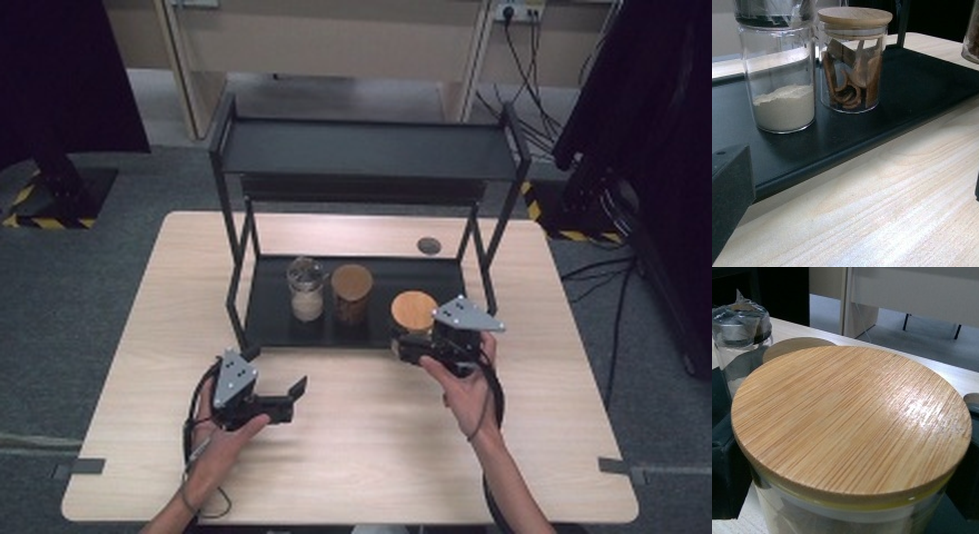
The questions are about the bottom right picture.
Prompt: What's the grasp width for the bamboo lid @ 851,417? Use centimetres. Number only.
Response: 5.4

